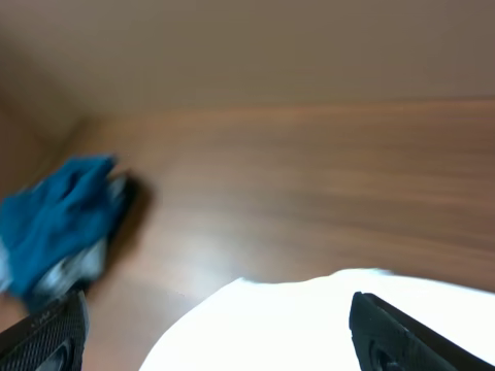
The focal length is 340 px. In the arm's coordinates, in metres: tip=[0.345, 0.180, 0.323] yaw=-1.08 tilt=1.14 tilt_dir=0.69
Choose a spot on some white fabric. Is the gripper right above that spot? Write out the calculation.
White fabric: at (264, 326)
Going straight down, the gripper lands: below the picture
Gap right in the picture ~ -0.092 m
Gap up in the picture ~ 0.089 m
Picture right, in the arm's axes = (cos(yaw), sin(yaw)) = (cos(-1.08), sin(-1.08)) = (0.471, -0.882)
Picture up, in the arm's axes = (-sin(yaw), cos(yaw)) = (0.882, 0.471)
Move = gap right * picture right + gap up * picture up = -0.092 * (0.471, -0.882) + 0.089 * (0.882, 0.471) = (0.035, 0.123) m
Target = tip + move = (0.345, 0.180) + (0.035, 0.123) = (0.380, 0.303) m
Length of the move = sqrt(0.035**2 + 0.123**2) = 0.128 m
Lined up (within 0.02 m)? 0.128 >= 0.02, so no
